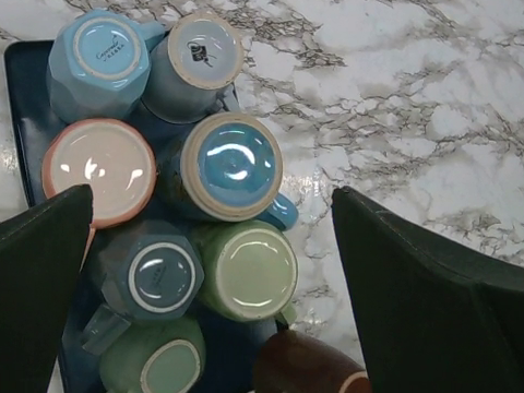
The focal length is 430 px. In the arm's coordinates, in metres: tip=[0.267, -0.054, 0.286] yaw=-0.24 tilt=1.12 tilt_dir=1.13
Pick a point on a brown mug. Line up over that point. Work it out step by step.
Brown mug: at (297, 366)
Going straight down, the gripper lands at: (128, 213)
Offset right in the picture ≈ 0.127 m
Offset up in the picture ≈ -0.114 m
Picture right, in the arm's axes = (cos(yaw), sin(yaw)) = (cos(-0.24), sin(-0.24)) = (0.971, -0.238)
Picture up, in the arm's axes = (-sin(yaw), cos(yaw)) = (0.238, 0.971)
Move = offset right · picture right + offset up · picture up = 0.127 · (0.971, -0.238) + (-0.114) · (0.238, 0.971) = (0.096, -0.141) m
Target = tip + move = (0.267, -0.054) + (0.096, -0.141) = (0.363, -0.195) m
Distance to move = √(0.096² + (-0.141)²) = 0.171 m
Lined up before the move (within 0.02 m)? 0.171 ≥ 0.02, so no
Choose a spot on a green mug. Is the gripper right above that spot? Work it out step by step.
Green mug: at (154, 360)
Going straight down, the gripper lands at: (128, 213)
Offset right in the picture ≈ 0.028 m
Offset up in the picture ≈ -0.113 m
Picture right, in the arm's axes = (cos(yaw), sin(yaw)) = (cos(-0.24), sin(-0.24)) = (0.971, -0.238)
Picture up, in the arm's axes = (-sin(yaw), cos(yaw)) = (0.238, 0.971)
Move = offset right · picture right + offset up · picture up = 0.028 · (0.971, -0.238) + (-0.113) · (0.238, 0.971) = (0.000, -0.116) m
Target = tip + move = (0.267, -0.054) + (0.000, -0.116) = (0.267, -0.170) m
Distance to move = √(0.000² + (-0.116)²) = 0.116 m
Lined up (within 0.02 m)? 0.116 ≥ 0.02, so no
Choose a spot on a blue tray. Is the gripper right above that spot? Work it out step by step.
Blue tray: at (234, 343)
Going straight down, the gripper lands at: (128, 213)
Offset right in the picture ≈ 0.119 m
Offset up in the picture ≈ -0.122 m
Picture right, in the arm's axes = (cos(yaw), sin(yaw)) = (cos(-0.24), sin(-0.24)) = (0.971, -0.238)
Picture up, in the arm's axes = (-sin(yaw), cos(yaw)) = (0.238, 0.971)
Move = offset right · picture right + offset up · picture up = 0.119 · (0.971, -0.238) + (-0.122) · (0.238, 0.971) = (0.087, -0.147) m
Target = tip + move = (0.267, -0.054) + (0.087, -0.147) = (0.354, -0.201) m
Distance to move = √(0.087² + (-0.147)²) = 0.171 m
Lined up (within 0.02 m)? 0.171 ≥ 0.02, so no
